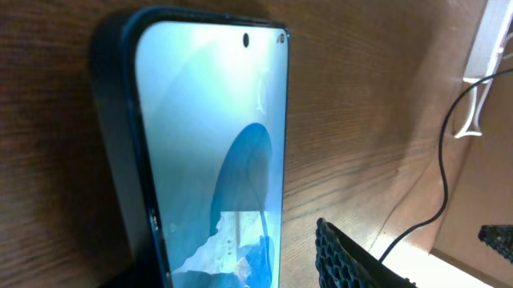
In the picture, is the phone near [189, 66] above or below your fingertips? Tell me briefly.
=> The phone near [189, 66] appears above the fingertips in the picture.
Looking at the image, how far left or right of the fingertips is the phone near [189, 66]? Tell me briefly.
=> It's 0.015 metres to the left.
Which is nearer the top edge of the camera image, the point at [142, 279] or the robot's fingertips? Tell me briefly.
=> The robot's fingertips are closer to the top edge than the point at [142, 279].
